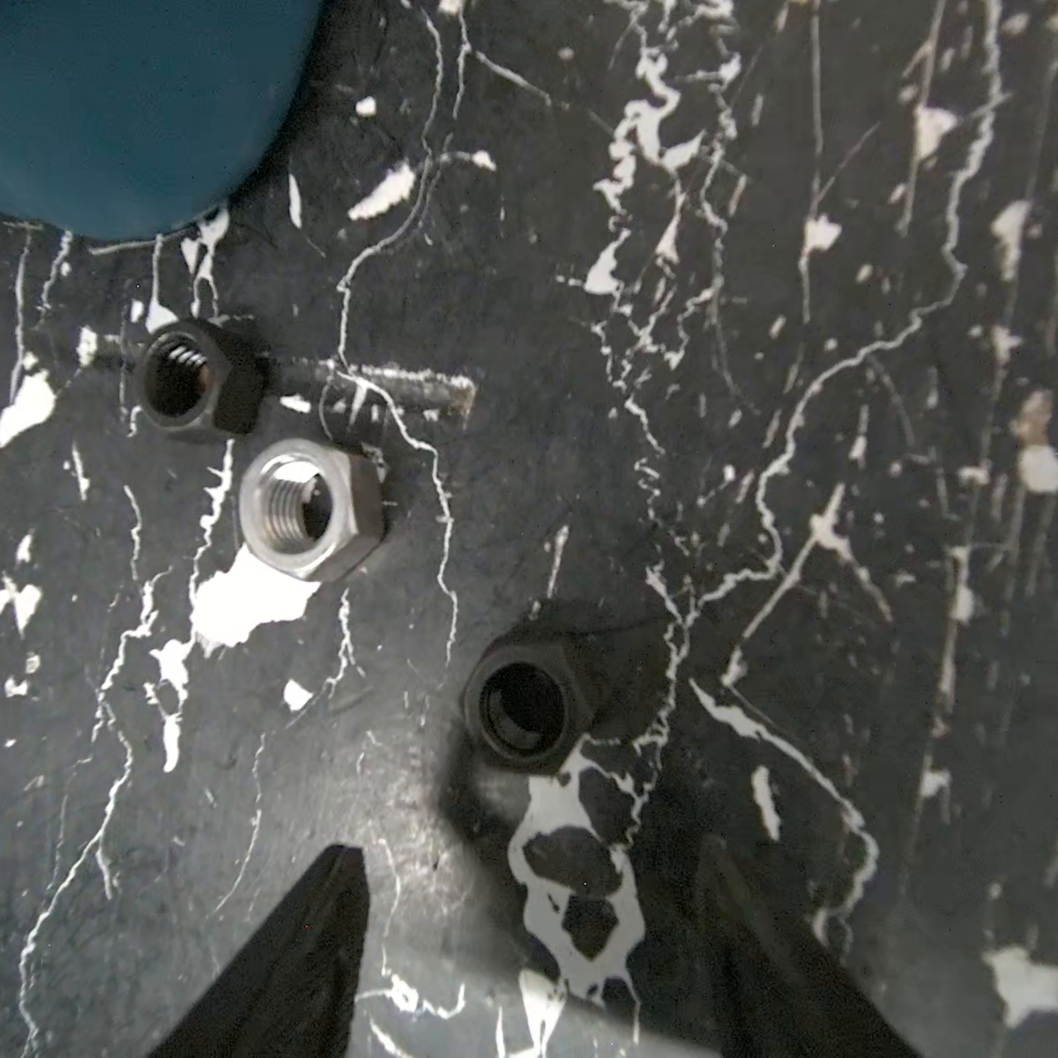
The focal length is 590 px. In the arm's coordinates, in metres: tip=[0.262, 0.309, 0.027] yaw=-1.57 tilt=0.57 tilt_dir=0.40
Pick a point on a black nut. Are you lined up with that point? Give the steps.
Black nut: at (527, 700)
Where the gripper would land: (555, 839)
Offset right in the picture ≈ -0.005 m
Offset up in the picture ≈ 0.023 m
Picture right, in the arm's axes = (cos(yaw), sin(yaw)) = (cos(-1.57), sin(-1.57)) = (0.001, -1.000)
Picture up, in the arm's axes = (-sin(yaw), cos(yaw)) = (1.000, 0.001)
Move = offset right * picture right + offset up * picture up = -0.005 * (0.001, -1.000) + 0.023 * (1.000, 0.001) = (0.023, 0.005) m
Target = tip + move = (0.262, 0.309) + (0.023, 0.005) = (0.285, 0.314) m
Length of the move = sqrt(0.023^2 + 0.005^2) = 0.024 m
Lined up (within 0.02 m)? 0.024 >= 0.02, so no
